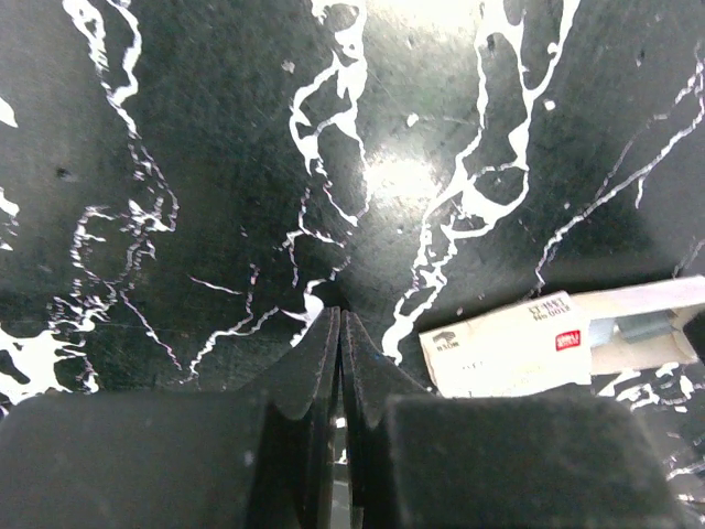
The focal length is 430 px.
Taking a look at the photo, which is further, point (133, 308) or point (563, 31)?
point (133, 308)

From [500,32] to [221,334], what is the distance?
0.124 meters

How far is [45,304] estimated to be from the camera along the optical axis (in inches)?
5.35

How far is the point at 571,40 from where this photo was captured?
11.2 centimetres

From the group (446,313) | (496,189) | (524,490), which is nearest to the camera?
(524,490)

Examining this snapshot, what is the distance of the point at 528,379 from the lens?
0.149m

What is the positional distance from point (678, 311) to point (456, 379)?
3.40 inches

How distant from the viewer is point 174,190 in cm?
12.1

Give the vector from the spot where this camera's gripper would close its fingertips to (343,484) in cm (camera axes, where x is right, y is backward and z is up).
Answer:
(0.1, -5.7, -8.6)

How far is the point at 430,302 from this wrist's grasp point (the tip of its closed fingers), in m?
0.033

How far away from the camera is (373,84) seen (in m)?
0.112

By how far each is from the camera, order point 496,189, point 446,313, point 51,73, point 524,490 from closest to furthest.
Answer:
point 524,490
point 51,73
point 496,189
point 446,313

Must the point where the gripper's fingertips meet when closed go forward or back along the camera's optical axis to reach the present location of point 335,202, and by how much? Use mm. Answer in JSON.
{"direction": "back", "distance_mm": 21}

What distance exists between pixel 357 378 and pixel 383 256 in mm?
60

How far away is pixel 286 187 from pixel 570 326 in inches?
4.04

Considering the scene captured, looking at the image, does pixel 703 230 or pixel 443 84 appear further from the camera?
pixel 703 230

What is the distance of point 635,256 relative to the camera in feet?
0.494

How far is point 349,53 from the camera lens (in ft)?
0.355

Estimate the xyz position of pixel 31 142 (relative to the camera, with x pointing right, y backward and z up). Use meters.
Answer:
(-0.081, -0.111, 0.033)

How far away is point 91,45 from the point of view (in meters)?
0.101

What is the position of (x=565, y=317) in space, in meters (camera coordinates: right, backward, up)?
(0.073, -0.142, -0.017)

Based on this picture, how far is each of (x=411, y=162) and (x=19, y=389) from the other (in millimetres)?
157

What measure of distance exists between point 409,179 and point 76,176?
93mm

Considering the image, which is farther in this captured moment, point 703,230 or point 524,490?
point 703,230

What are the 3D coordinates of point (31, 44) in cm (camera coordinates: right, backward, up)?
(-7.3, -10.0, 5.2)

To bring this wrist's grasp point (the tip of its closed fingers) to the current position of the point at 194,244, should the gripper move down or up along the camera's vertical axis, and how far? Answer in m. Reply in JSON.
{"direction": "up", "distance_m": 0.025}

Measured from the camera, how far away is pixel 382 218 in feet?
0.436
